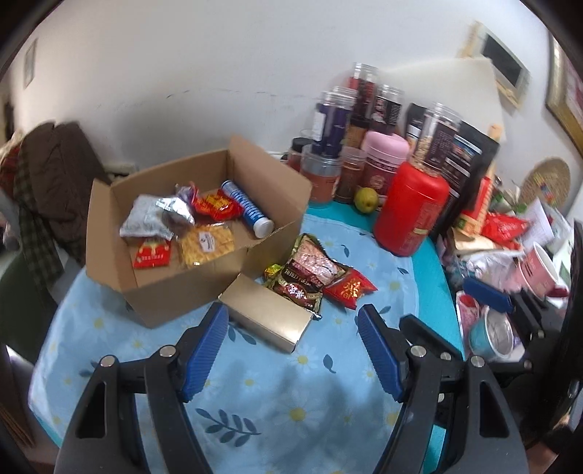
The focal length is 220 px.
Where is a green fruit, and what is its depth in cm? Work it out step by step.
Location: (366, 199)
Endpoints: (366, 187), (366, 214)
Size in the image = 214 - 187 = 27 px
Physical size: about 5.6 cm
Depth = focal length * physical size / size in the image = 220 * 5.6 / 27 = 45.6 cm
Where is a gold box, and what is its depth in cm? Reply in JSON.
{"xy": [270, 317], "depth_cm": 22.8}
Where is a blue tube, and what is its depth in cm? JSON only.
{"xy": [246, 208], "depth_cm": 35.6}
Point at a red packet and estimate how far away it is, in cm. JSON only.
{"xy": [350, 288], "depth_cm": 28.1}
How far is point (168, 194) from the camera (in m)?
0.366
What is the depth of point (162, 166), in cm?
32.5
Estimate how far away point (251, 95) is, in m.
0.489
